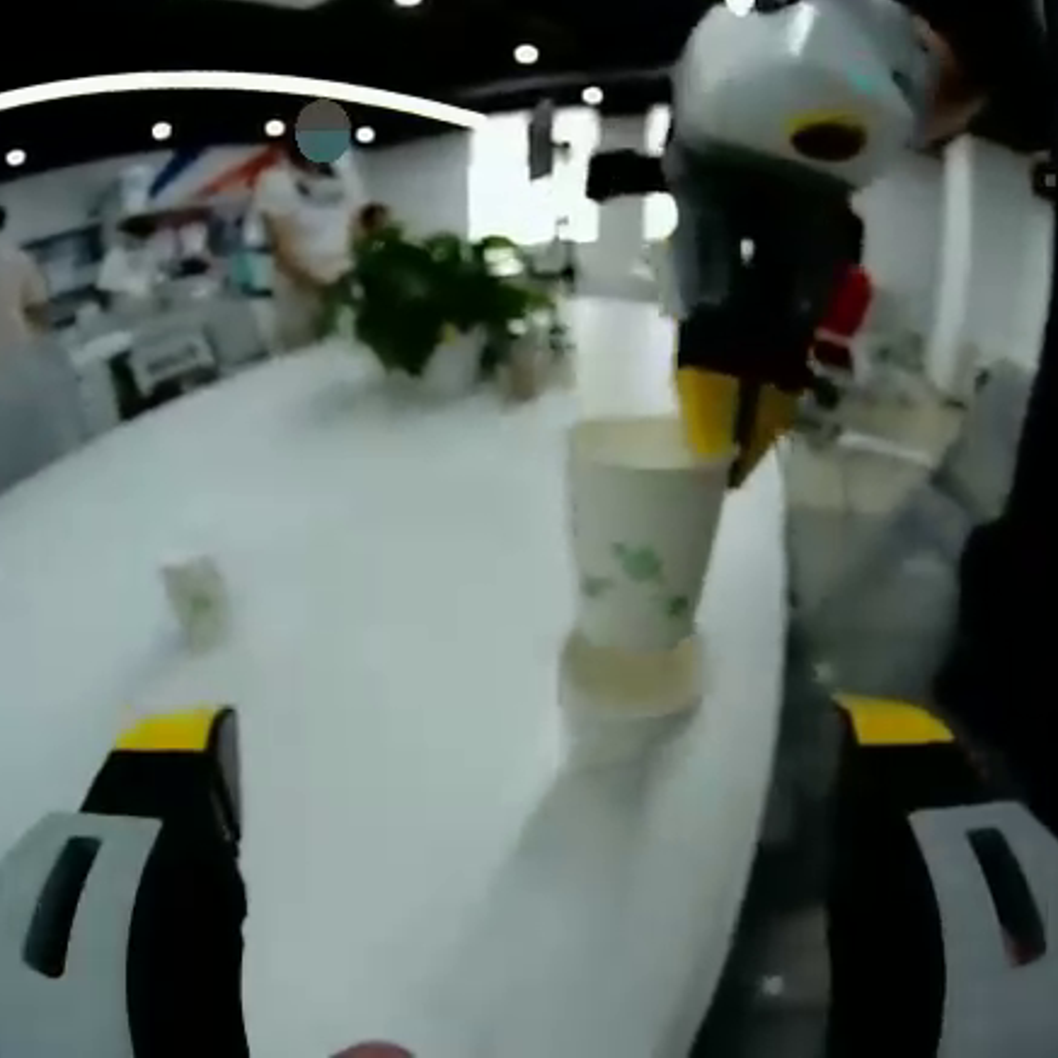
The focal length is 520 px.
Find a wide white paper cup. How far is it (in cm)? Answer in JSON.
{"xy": [645, 502], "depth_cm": 17.0}
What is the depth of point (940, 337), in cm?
346.7
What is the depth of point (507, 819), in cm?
25.0
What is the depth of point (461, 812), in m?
0.255
